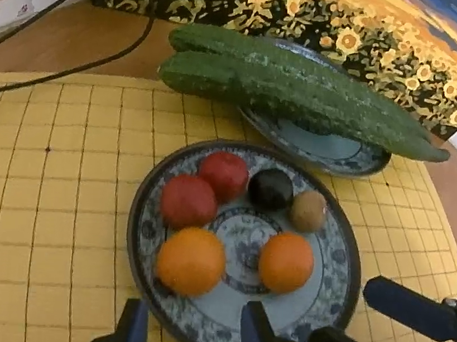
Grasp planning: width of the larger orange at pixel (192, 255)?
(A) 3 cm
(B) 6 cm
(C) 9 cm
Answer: A
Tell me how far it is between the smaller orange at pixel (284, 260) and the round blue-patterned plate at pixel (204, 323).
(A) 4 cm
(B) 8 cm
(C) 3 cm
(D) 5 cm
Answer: D
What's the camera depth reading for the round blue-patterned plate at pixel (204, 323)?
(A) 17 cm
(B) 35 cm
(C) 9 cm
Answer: A
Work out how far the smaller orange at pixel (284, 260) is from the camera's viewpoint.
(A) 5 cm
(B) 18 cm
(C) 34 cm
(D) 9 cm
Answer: B
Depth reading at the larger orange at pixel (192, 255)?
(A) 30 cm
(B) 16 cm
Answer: B
